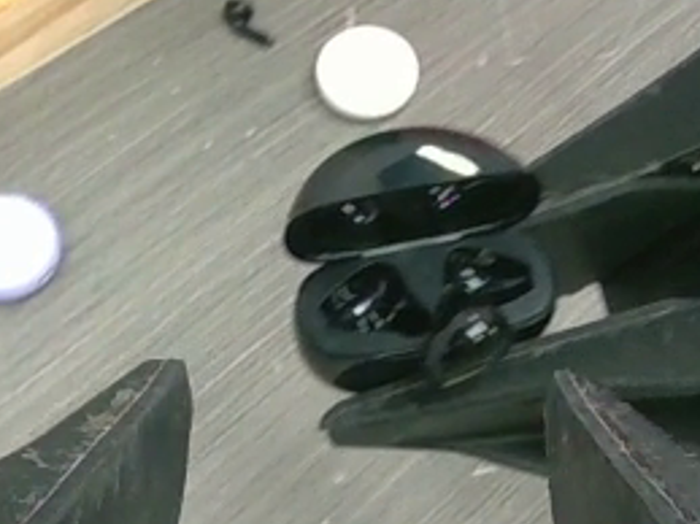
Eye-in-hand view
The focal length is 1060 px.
Along the camera's viewing axis, the spot at pixel (490,25) is 22 inches out.
In this image, the depth of the white disc at pixel (366,66) is roughly 20 inches.
The z-distance from the camera to the case at pixel (395,303) is 7 inches.
The spot at pixel (631,347) and the purple disc at pixel (6,241) differ in depth, and the closer of them is the spot at pixel (631,347).
From where the picture was taken, the spot at pixel (601,420) is about 5 inches away.
From the viewpoint of this photo, the spot at pixel (585,244) is 8 inches away.
Looking through the camera, the spot at pixel (9,325) is about 18 inches away.
Relative to the camera, the spot at pixel (666,411) sits at a depth of 8 inches.
